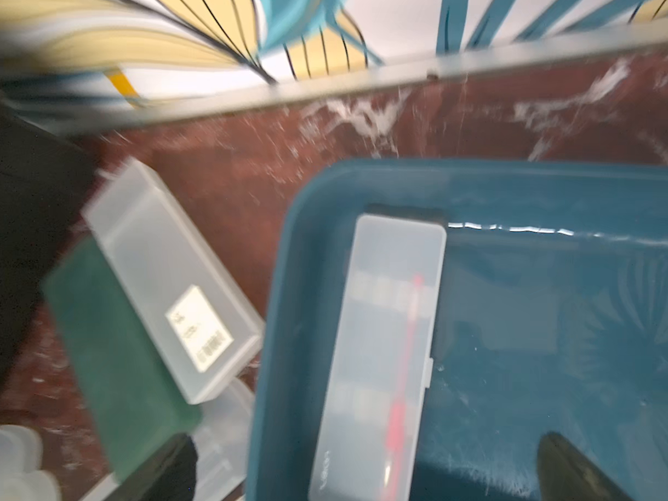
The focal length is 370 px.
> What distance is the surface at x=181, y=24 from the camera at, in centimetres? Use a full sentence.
The distance from the camera to the surface at x=181, y=24 is 32.1 cm.
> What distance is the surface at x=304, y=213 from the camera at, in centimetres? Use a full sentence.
The distance from the camera to the surface at x=304, y=213 is 25.5 cm.
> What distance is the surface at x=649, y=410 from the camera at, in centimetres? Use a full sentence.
The distance from the camera to the surface at x=649, y=410 is 23.0 cm.
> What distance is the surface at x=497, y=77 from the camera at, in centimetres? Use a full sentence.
The distance from the camera to the surface at x=497, y=77 is 29.7 cm.
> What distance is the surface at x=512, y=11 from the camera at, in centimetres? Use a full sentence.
The distance from the camera to the surface at x=512, y=11 is 28.8 cm.
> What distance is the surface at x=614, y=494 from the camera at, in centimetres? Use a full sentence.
The distance from the camera to the surface at x=614, y=494 is 6.8 cm.
